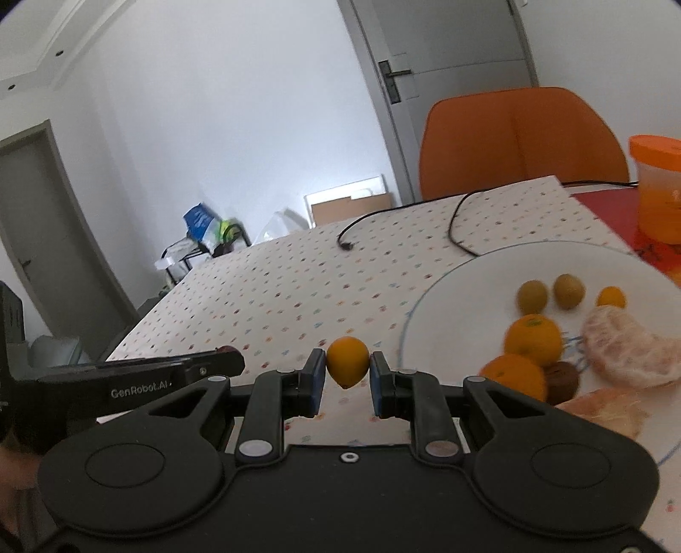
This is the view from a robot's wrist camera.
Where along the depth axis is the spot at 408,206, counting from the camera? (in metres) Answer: 0.496 m
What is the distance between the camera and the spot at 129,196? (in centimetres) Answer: 195.5 cm
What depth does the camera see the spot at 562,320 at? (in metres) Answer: 0.197 m
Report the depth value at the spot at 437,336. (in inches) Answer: 8.0 in
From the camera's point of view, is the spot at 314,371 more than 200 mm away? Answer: no
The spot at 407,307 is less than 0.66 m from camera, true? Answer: yes
